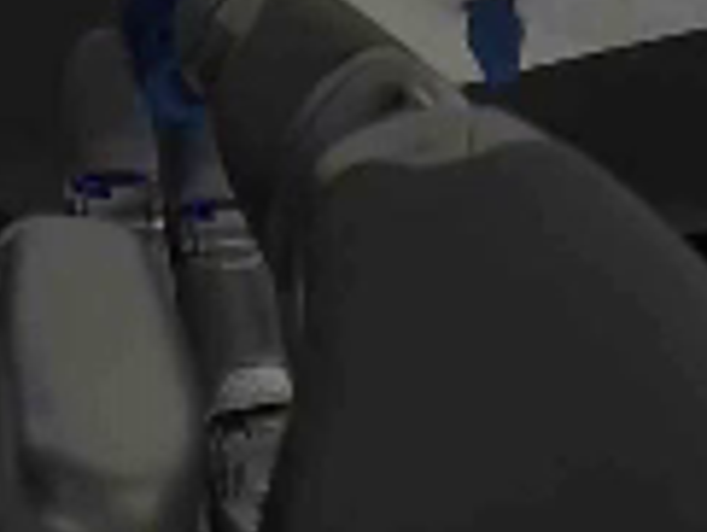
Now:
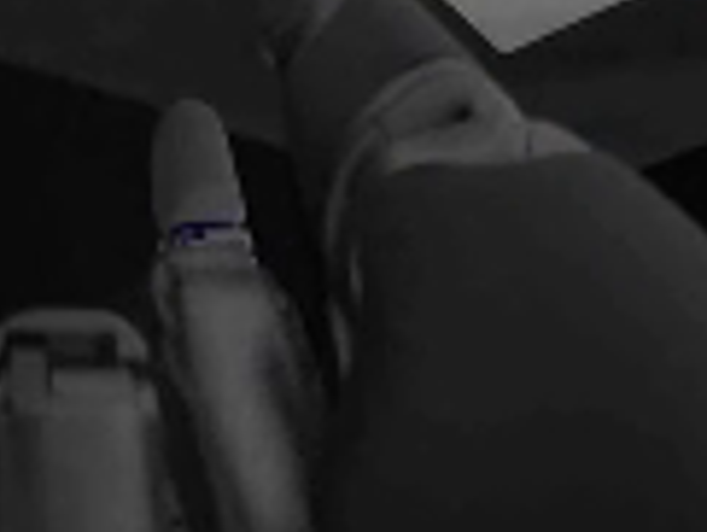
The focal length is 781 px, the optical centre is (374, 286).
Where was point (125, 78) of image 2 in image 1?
out of view
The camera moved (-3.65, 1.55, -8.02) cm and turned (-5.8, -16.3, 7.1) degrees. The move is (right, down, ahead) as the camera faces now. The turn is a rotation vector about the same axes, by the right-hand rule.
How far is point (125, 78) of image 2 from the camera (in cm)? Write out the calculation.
Same point in image 1: out of view, so can't triangulate
Depth by eye: about 34.6 cm
